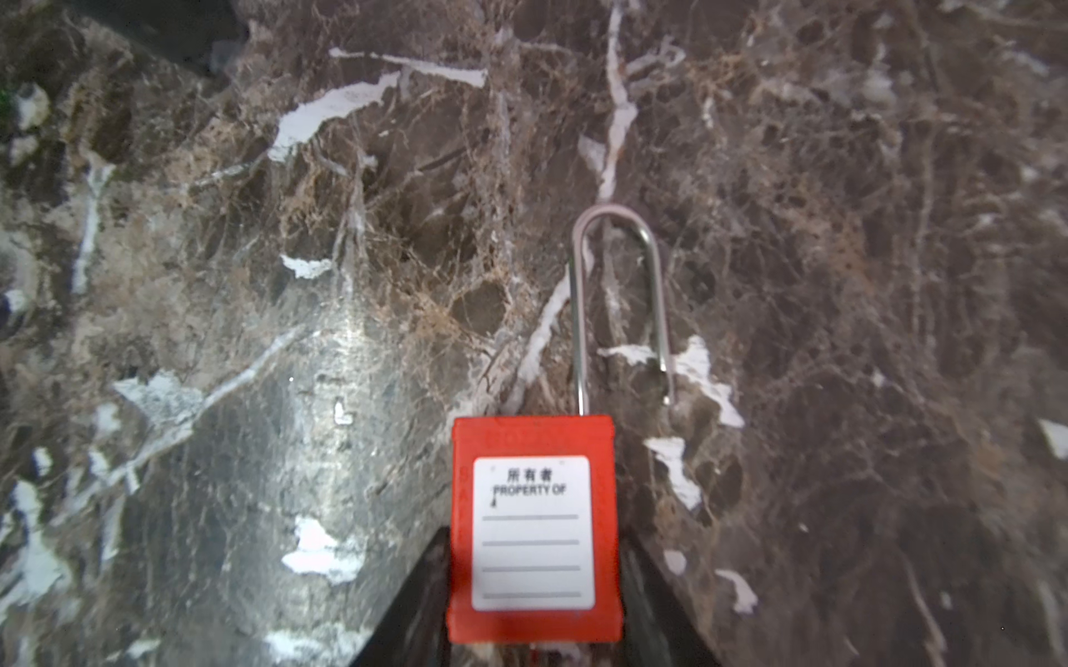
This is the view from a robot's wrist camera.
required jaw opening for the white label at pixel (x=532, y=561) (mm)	27
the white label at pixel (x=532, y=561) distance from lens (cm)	8.3
